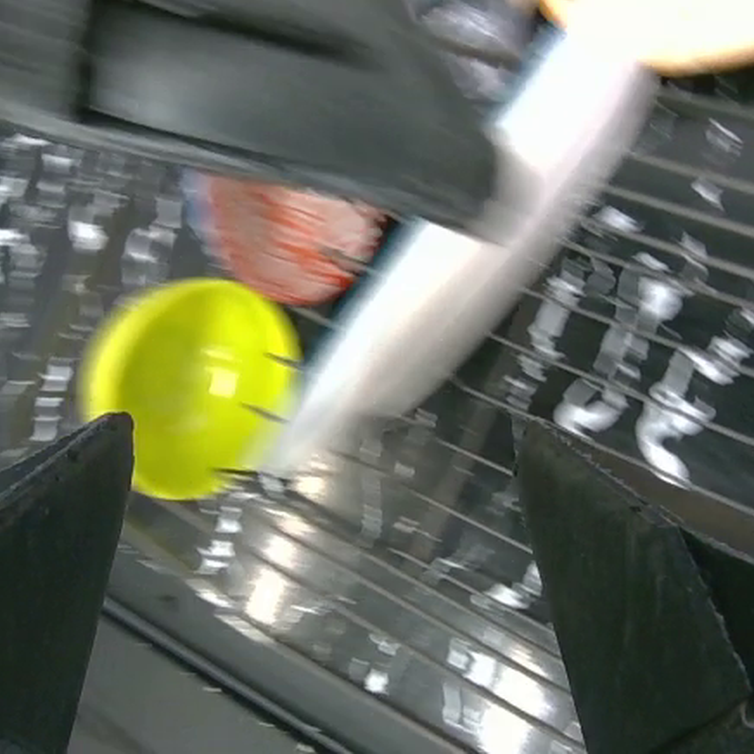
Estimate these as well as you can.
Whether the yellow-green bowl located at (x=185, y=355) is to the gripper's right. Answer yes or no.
No.
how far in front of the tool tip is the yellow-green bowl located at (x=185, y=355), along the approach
~14.2cm.
